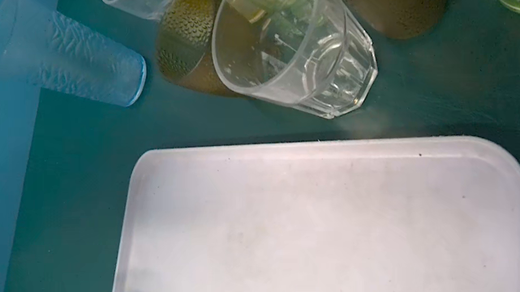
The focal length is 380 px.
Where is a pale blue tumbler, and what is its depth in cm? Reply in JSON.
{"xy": [43, 48], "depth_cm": 37.4}
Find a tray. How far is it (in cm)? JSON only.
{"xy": [322, 281], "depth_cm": 26.6}
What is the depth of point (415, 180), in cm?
23.8
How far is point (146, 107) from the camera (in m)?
0.453
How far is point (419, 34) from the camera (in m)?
0.253
